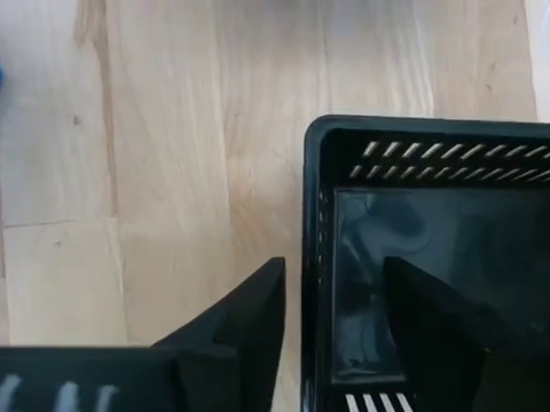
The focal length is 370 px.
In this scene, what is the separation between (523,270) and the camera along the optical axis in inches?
5.87

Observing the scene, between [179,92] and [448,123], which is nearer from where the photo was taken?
[448,123]

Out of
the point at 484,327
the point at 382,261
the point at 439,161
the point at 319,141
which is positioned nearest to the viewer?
the point at 484,327

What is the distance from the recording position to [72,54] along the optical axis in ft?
0.53

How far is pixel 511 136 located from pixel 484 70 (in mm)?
86

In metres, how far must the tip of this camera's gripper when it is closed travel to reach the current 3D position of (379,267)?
0.05

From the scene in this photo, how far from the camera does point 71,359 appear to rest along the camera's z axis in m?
0.04

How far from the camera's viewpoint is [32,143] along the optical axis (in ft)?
0.53

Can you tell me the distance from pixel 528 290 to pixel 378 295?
0.213 feet

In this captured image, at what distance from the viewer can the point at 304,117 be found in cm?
15.9

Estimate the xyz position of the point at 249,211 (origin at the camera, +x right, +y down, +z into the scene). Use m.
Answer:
(-0.011, 0.002, 0.158)

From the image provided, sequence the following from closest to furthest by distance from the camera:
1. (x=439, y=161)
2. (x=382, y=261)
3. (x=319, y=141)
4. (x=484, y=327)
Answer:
(x=484, y=327) < (x=319, y=141) < (x=439, y=161) < (x=382, y=261)

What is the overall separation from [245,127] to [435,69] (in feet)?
0.29

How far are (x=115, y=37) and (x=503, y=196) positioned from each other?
7.00 inches

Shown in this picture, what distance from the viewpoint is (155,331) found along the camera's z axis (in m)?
0.16

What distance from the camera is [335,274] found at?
147 mm

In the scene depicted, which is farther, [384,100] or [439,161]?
[384,100]

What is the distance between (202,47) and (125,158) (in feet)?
0.19

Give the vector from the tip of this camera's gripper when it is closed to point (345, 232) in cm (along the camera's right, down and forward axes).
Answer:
(1.1, -0.8, 4.0)

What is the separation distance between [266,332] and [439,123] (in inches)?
2.56

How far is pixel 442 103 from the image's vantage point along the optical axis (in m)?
0.16

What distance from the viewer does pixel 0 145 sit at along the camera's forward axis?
16.0 cm

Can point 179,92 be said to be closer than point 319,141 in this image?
No

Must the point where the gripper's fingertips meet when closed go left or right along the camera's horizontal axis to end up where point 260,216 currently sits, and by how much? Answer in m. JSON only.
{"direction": "left", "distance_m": 0.023}

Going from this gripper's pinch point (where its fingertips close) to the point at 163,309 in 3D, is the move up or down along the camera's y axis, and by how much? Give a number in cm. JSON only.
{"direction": "down", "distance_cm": 2.4}

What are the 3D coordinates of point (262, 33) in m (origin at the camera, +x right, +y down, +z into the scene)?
(-0.005, -0.075, 0.161)

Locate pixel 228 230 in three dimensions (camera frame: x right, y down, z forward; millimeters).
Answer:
(-19, 10, 158)
